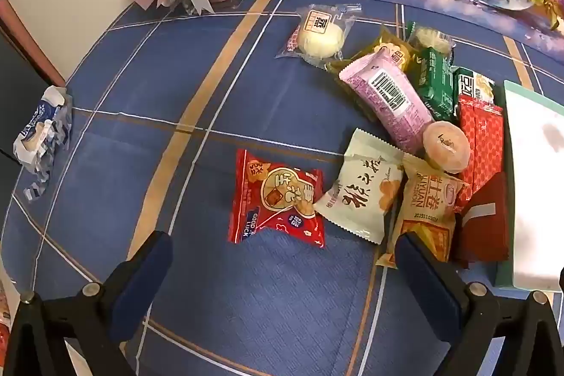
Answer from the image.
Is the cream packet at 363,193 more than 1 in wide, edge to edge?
Yep
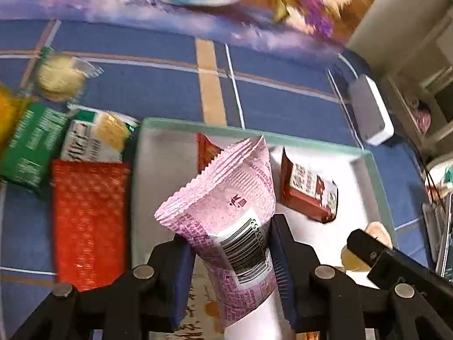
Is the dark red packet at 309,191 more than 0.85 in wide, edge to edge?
Yep
